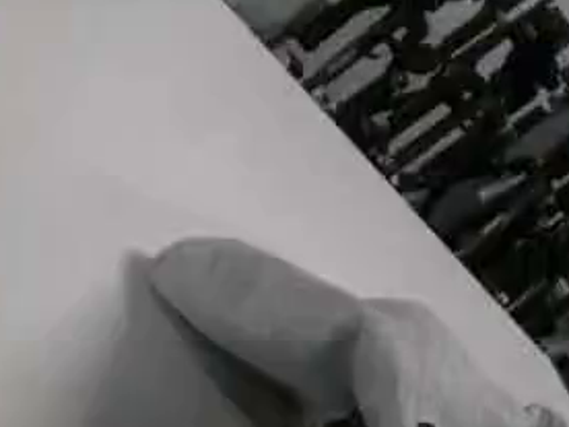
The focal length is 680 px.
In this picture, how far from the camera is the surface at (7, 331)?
7.7 inches.
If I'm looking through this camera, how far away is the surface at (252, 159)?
16.6 inches.
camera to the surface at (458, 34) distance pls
40.2 inches.
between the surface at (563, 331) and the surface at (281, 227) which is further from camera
The surface at (563, 331).
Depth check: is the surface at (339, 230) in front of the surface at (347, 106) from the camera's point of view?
Yes.
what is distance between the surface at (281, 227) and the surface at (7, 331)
8.6 inches.
